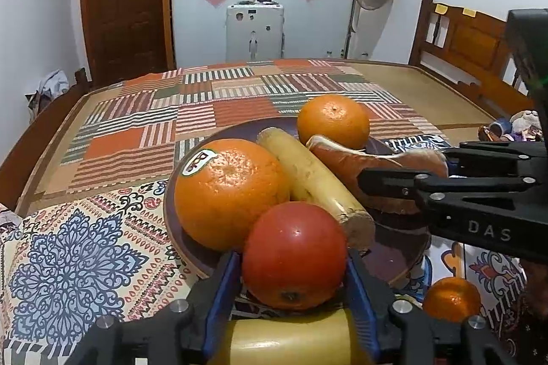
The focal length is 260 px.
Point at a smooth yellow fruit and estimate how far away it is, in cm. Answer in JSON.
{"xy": [292, 354], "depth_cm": 9.2}
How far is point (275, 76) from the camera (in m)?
0.963
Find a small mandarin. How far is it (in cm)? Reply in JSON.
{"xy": [451, 299], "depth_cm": 11.2}
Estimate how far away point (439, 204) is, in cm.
9.9
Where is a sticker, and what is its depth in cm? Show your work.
Location: (199, 162)
Edges: (181, 174), (212, 150)
Size in pixels = √((212 − 181)² + (174 − 150)²) = 39 px
Real size ≈ 2.1 cm
Depth = focal length × real size / size in pixels = 260 × 2.1 / 39 = 14.0 cm
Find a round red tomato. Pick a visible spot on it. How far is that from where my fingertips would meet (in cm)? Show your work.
Where the fingertips would meet: pixel (291, 258), depth ≈ 13.1 cm
Round red tomato: pixel (294, 252), depth ≈ 9.6 cm
Ahead = object depth − fingertip depth = 9.6 − 13.1 = -3.5 cm
Right of the fingertips ≈ 0.1 cm
Down from the fingertips ≈ -1.1 cm
Total distance = √(ahead² + right² + down²) = √((-3.5)² + 0.1² + (-1.1)²) = 3.7 cm
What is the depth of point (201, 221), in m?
0.125
